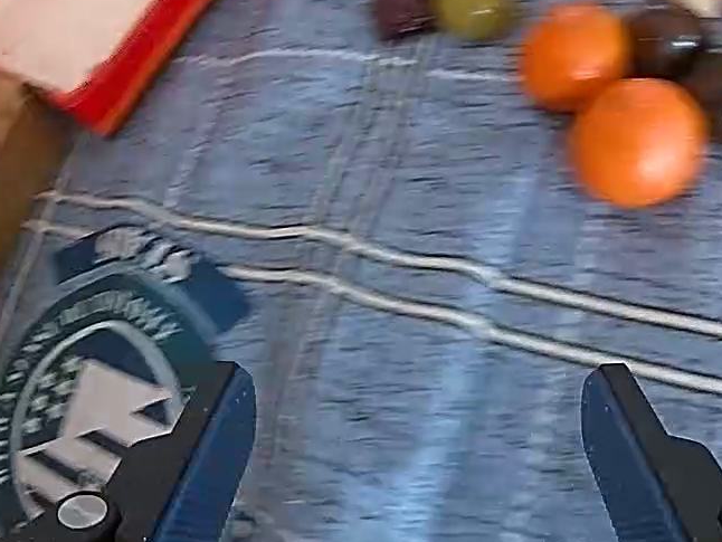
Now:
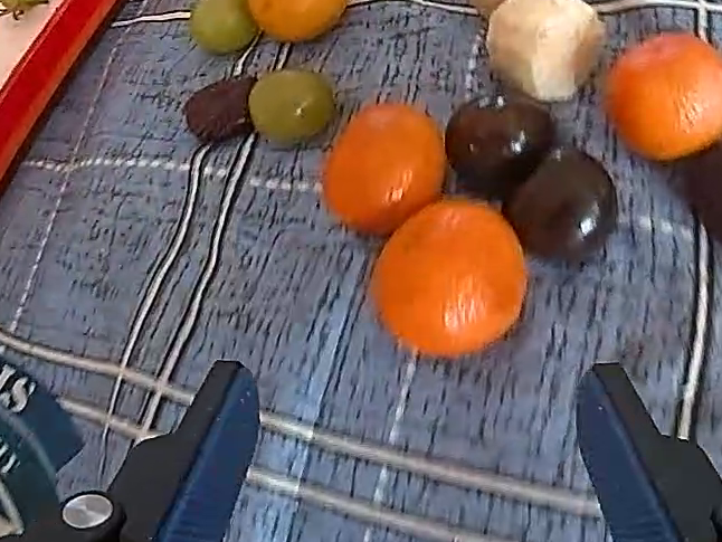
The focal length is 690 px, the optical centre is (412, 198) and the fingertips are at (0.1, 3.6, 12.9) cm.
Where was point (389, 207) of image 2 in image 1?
[585, 83]
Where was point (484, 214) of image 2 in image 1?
[670, 91]
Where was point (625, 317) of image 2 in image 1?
out of view
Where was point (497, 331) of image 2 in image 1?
[675, 191]
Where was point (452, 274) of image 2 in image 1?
[642, 139]
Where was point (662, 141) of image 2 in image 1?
out of view
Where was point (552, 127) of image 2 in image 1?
[705, 37]
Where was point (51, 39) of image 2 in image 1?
out of view
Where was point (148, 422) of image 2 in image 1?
[332, 279]
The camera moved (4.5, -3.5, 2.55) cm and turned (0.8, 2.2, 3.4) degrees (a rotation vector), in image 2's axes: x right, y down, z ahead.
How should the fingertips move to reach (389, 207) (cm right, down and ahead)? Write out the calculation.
Same point in image 1: (585, 83)
Lens distortion: small
Without the rotation = (585, 83) rotated by (-0.8, -2.2, -3.4) degrees = (550, 85)
Disparity in x = 550 − 389 = 161 px
Pixels from centre = 550 − 412 = 138 px
Depth = (focal length × move right − pixels from centre × move ahead) / disparity = (690 × 4.5 − 138 × 2.55) / 161 = (3105 − 351.9) / 161 = 2753.1 / 161 = 17.1 cm
Right of the camera = (x − centre x) × depth / focal length = (389 − 412) × 17.1 / 690 = -0.6 cm
Down from the camera = (y − centre y) × depth / focal length = (207 − 198) × 17.1 / 690 = 0.2 cm
From the fingertips = (right, down, depth) − fingertips = (-0.6, 0.2, 17.1) − (0.1, 3.6, 12.9) = (-0.7, -3.4, 4.2) cm
Between the fingers? no
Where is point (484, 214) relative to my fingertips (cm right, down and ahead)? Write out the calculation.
Same point in image 1: (670, 91)
Lens distortion: too large to triangulate
Estimated depth ≈ 15.3 cm
Right of the camera = (x − centre x) × depth / focal length = (484 − 412) × 15.3 / 690 = 1.6 cm
Down from the camera = (y − centre y) × depth / focal length = (214 − 198) × 15.3 / 690 = 0.4 cm
From the fingertips = (right, down, depth) − fingertips = (1.6, 0.4, 15.3) − (0.1, 3.6, 12.9) = (1.5, -3.2, 2.4) cm
Between the fingers? no
